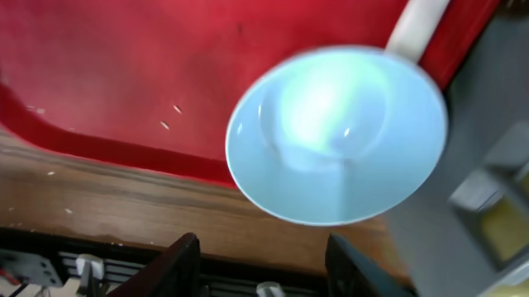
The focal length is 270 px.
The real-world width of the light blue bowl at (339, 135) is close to 11.7 centimeters.
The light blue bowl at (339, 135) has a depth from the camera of 19.3 centimeters.
